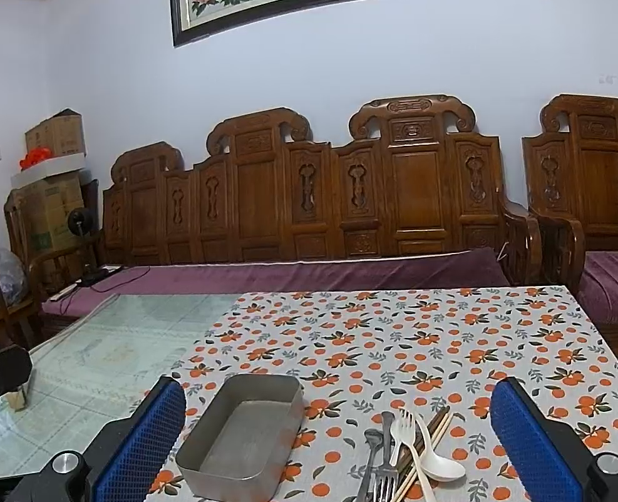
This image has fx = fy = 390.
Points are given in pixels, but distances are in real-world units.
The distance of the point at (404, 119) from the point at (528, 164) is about 0.55 m.
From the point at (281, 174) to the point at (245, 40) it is 0.70 m.
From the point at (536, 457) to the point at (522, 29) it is 1.74 m.
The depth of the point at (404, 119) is 1.50 m.
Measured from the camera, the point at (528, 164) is 1.36 m away.
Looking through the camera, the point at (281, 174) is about 1.70 m away.
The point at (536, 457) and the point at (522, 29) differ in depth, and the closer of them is the point at (536, 457).
